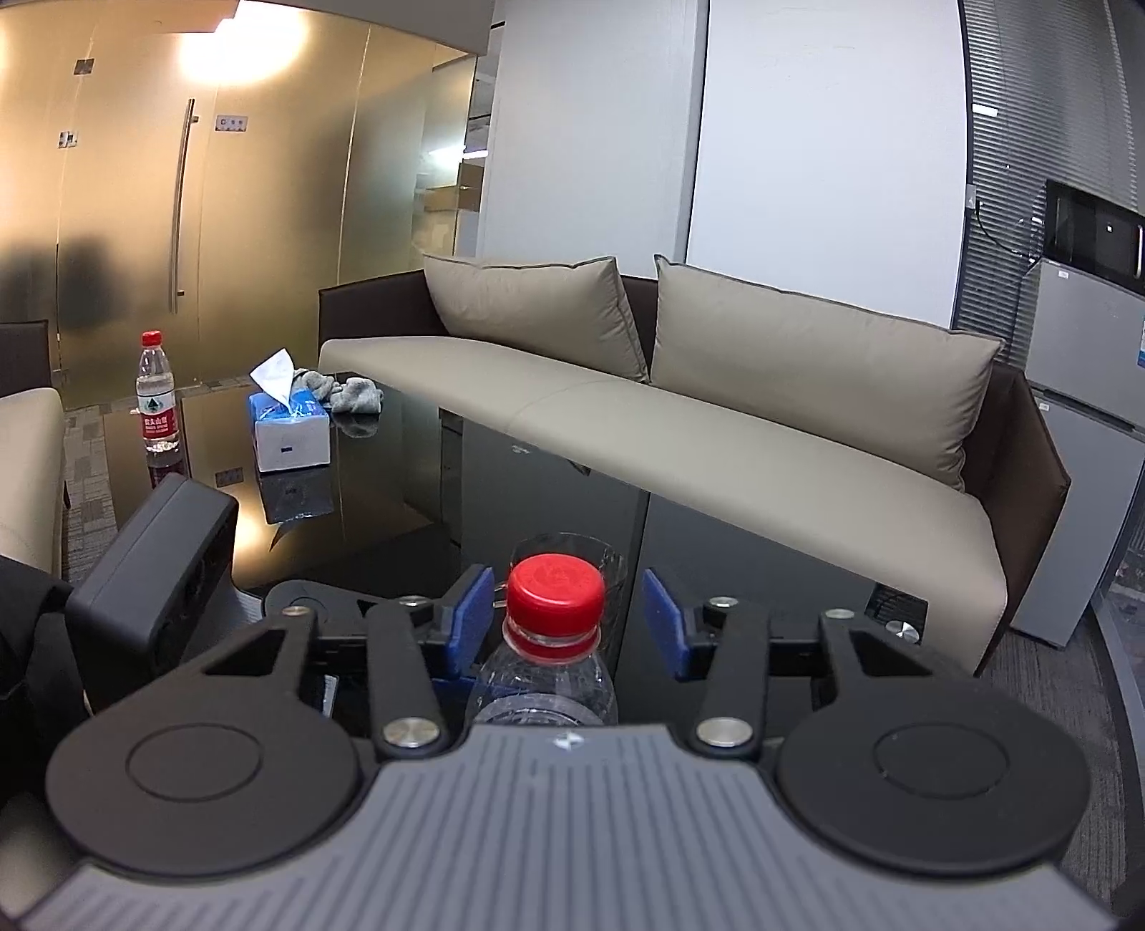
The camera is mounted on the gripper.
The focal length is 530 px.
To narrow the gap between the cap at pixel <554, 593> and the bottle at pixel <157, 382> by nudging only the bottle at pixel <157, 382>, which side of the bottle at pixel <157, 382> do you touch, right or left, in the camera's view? Left.
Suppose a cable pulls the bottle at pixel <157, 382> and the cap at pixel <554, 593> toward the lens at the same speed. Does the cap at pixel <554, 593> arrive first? Yes.
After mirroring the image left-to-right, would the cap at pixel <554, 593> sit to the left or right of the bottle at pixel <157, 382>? Left.
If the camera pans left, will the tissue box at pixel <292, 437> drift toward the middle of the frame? Yes.
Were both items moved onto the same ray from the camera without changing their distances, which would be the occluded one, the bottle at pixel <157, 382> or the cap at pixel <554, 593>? The bottle.
